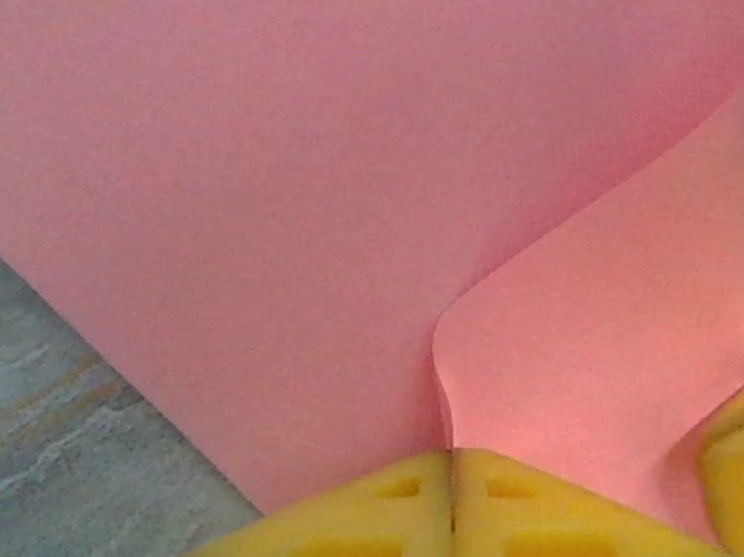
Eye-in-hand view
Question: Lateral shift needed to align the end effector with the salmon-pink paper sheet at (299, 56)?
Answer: Something like 0.7in to the left.

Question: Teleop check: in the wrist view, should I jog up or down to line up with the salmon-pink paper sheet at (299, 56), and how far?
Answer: I'd say 1.9in up.

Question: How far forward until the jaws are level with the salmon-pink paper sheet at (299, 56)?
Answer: Roughly 0.9in ahead of the tips.

